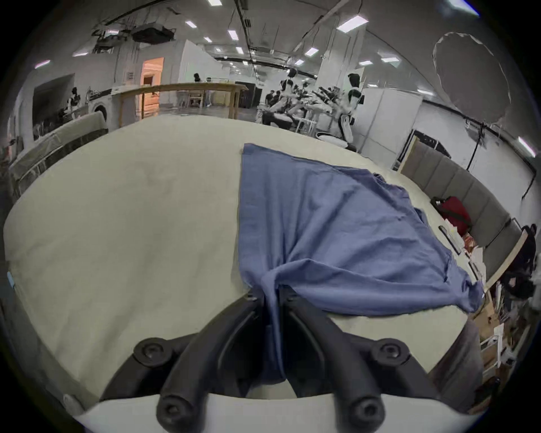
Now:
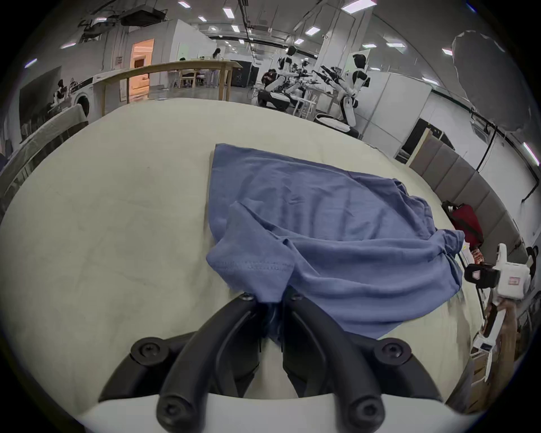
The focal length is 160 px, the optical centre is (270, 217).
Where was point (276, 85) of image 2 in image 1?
[279, 106]
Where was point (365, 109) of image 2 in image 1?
[362, 125]
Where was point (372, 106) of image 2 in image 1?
[369, 122]
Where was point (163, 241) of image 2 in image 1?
[222, 180]
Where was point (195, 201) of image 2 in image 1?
[237, 168]
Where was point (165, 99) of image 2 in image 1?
[186, 115]
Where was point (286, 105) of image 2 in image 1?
[289, 125]
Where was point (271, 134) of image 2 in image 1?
[278, 143]
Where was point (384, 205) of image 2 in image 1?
[360, 184]
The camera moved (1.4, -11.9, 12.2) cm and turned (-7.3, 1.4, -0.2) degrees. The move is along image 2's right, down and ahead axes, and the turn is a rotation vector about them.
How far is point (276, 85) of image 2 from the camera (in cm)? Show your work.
In image 1: (279, 106)
Lens distortion: too large to triangulate
Estimated depth ≈ 264.9 cm
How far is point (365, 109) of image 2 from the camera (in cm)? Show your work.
In image 1: (362, 125)
Lens distortion: too large to triangulate
Estimated depth ≈ 253.0 cm
